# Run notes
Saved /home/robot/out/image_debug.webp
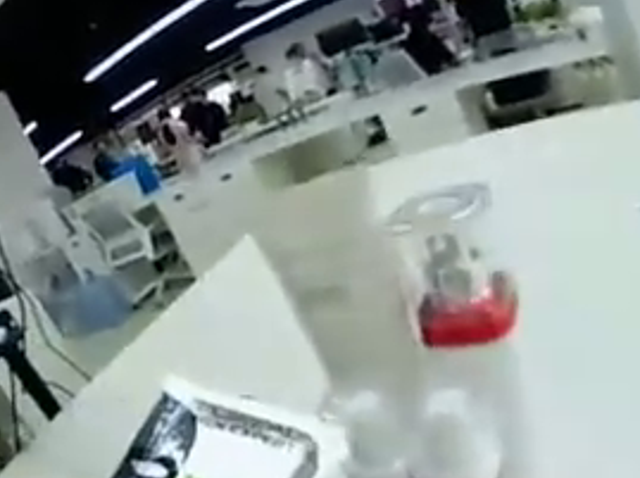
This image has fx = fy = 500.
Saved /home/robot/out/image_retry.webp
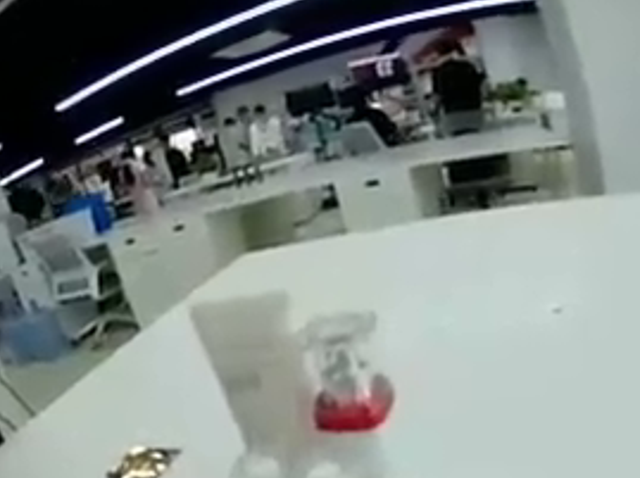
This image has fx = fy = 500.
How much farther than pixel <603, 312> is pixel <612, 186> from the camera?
1.81 m

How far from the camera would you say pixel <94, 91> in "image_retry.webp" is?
5.00 m

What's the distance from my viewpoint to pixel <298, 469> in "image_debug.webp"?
0.23 m

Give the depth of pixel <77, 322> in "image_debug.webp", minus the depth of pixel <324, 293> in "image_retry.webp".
2.59 m

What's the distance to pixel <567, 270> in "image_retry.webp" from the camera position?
0.67 m

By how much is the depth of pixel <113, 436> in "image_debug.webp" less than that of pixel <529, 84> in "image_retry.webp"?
4.55 m

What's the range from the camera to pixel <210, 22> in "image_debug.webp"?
5.18 m

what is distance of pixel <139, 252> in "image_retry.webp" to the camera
2.95 m

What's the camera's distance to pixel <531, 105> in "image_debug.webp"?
3.07 m

